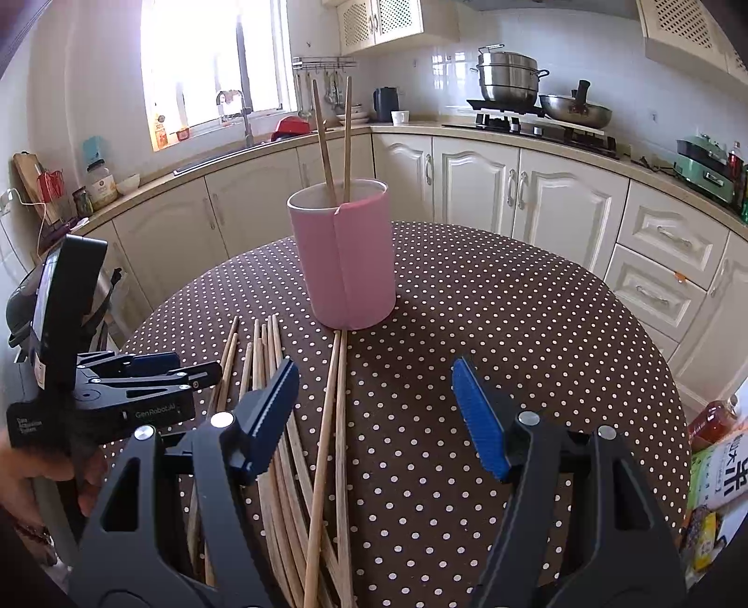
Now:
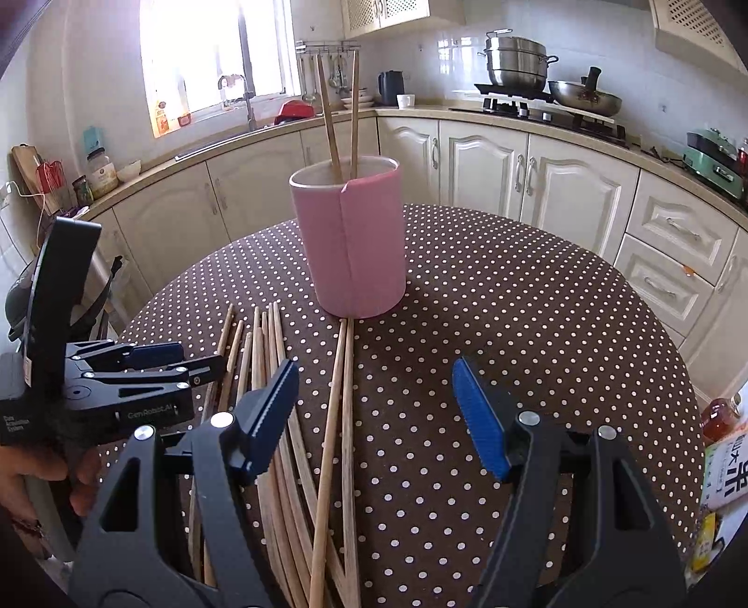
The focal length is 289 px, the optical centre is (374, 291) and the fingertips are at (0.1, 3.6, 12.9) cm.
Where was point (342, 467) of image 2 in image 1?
[336, 464]
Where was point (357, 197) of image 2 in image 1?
[349, 219]
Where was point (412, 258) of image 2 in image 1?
[402, 273]
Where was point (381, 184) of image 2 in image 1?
[372, 207]
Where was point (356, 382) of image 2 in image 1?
[349, 387]
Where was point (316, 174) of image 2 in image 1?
[312, 196]
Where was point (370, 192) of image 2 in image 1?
[362, 214]
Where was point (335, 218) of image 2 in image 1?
[329, 238]
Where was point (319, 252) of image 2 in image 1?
[315, 269]
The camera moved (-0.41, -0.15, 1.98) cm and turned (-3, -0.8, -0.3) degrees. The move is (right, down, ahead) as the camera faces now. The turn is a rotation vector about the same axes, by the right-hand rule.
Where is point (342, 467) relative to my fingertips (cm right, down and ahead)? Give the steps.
In image 1: (336, 464)
Lens distortion: noticeable, but triangulation still works here
With the camera's turn undone = (336, 464) rotated by (3, 0.8, 0.3) degrees = (340, 444)
Disparity in y = 444 - 467 = -23 px
Pixels from centre = 444 - 291 = 153 px
Depth = (focal length × move down - pixels from centre × move ahead) / disparity = (289 × (-0.15) - 153 × 1.98) / (-23) = (-43.35 - 302.94) / (-23) = -346.29 / (-23) = 15.1 cm
Right of the camera ≈ -1.9 cm
Down from the camera ≈ 10.8 cm
From the fingertips = (right, down, depth) - fingertips = (-1.9, 10.8, 15.1) - (0.1, 3.6, 12.9) = (-2.0, 7.2, 2.2) cm
Between the fingers? no
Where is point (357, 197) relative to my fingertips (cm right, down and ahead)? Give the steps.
In image 1: (349, 219)
Lens distortion: small
With the camera's turn undone = (349, 219) rotated by (3, 0.8, 0.3) degrees = (353, 203)
Disparity in y = 203 - 197 = 6 px, too small to triangulate
Depth by eye ≈ 18.5 cm
Right of the camera ≈ -1.2 cm
Down from the camera ≈ -6.2 cm
From the fingertips = (right, down, depth) - fingertips = (-1.2, -6.2, 18.5) - (0.1, 3.6, 12.9) = (-1.3, -9.8, 5.6) cm
Between the fingers? no
